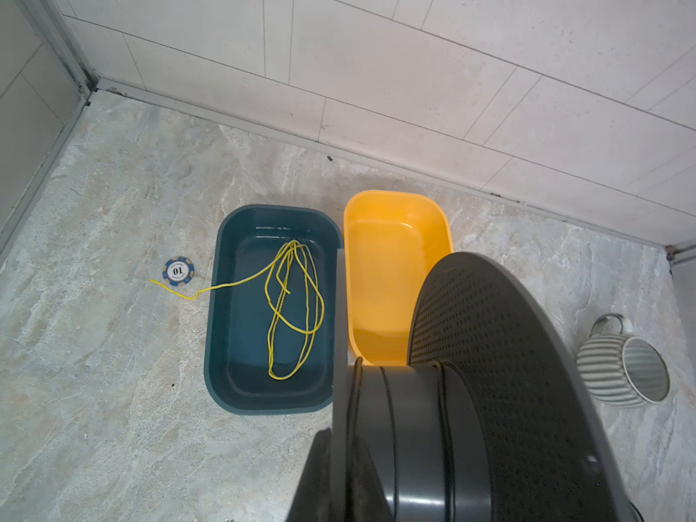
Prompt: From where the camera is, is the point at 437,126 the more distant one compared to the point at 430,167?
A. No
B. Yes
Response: A

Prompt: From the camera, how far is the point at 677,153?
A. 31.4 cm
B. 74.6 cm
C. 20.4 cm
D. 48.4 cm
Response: D

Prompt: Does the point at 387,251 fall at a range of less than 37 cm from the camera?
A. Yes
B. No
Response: B

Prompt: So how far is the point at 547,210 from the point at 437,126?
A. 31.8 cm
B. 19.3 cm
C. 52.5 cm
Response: A

